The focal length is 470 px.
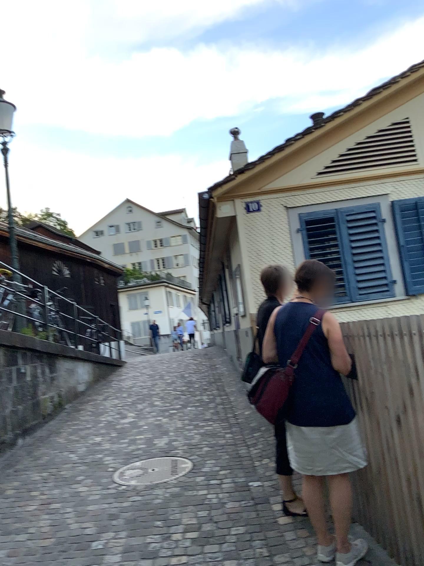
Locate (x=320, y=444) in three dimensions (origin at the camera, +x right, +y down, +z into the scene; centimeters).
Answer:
(57, 87, 245)

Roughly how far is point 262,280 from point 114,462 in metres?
2.55

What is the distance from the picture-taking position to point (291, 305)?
2.64m

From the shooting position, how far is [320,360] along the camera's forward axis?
2498mm

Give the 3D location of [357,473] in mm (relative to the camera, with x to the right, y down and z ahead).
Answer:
(821, 1097, 2627)

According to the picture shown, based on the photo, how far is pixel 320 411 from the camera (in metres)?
2.47

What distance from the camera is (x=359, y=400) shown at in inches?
96.7

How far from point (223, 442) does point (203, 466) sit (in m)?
0.72

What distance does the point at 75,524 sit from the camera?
3.26 metres

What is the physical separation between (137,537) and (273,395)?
1.39 metres

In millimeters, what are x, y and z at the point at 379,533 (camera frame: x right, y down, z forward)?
(878, 1329, 2441)

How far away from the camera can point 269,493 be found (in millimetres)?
3492

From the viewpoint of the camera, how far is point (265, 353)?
8.79ft

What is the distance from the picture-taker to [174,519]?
3.18 meters

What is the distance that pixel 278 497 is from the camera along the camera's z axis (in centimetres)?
336

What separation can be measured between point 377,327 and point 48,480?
3.33m
